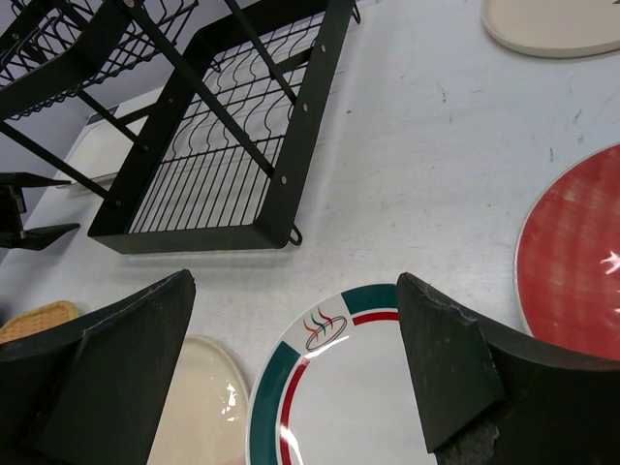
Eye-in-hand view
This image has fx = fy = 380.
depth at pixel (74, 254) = 61.2 cm
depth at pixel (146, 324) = 10.7 cm
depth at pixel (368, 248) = 35.2 cm
